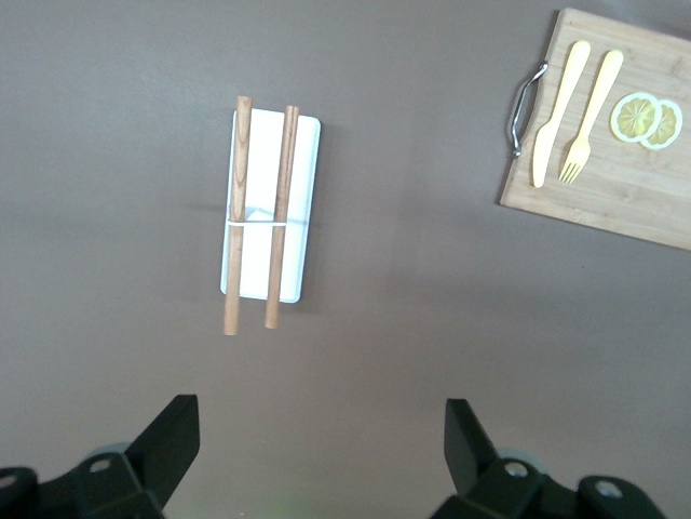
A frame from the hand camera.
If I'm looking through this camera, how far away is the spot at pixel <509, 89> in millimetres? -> 522 millimeters
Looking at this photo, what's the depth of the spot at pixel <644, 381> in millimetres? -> 632 millimeters
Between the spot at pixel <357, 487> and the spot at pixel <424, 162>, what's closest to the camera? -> the spot at pixel <424, 162>
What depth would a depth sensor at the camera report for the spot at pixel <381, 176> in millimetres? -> 542 millimeters
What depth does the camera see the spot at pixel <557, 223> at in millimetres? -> 567 millimeters
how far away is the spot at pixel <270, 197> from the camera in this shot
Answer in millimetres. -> 486 millimeters
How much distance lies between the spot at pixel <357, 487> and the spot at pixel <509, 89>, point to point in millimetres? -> 614 millimeters
